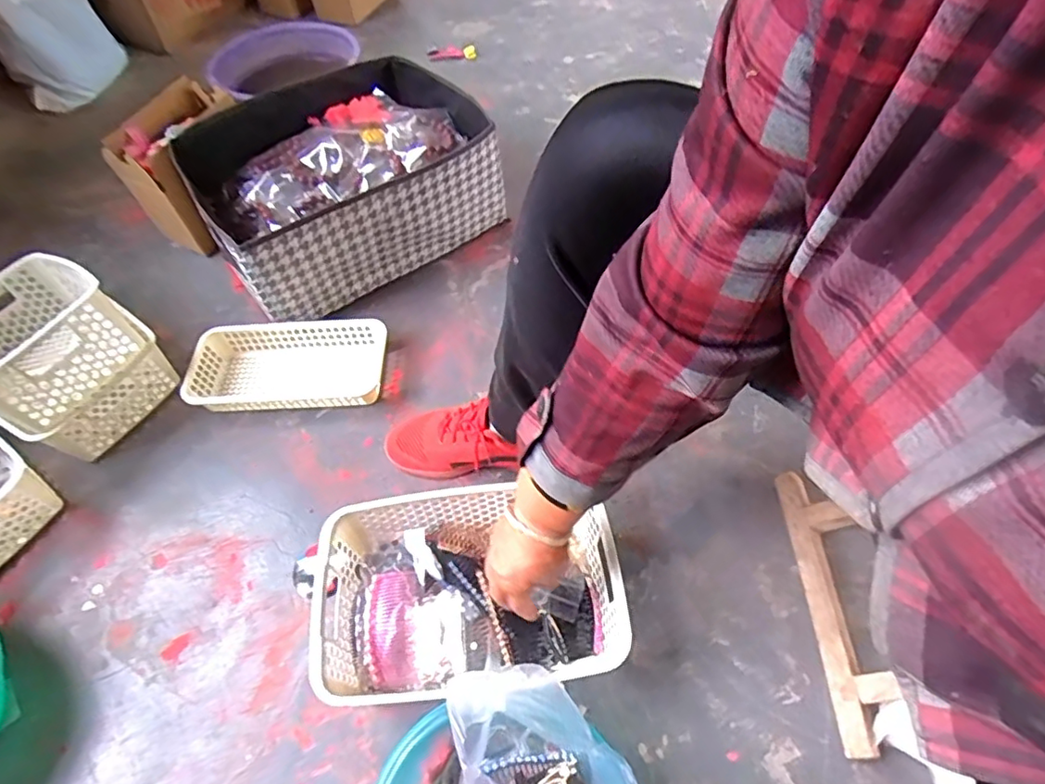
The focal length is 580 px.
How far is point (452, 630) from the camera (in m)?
0.561
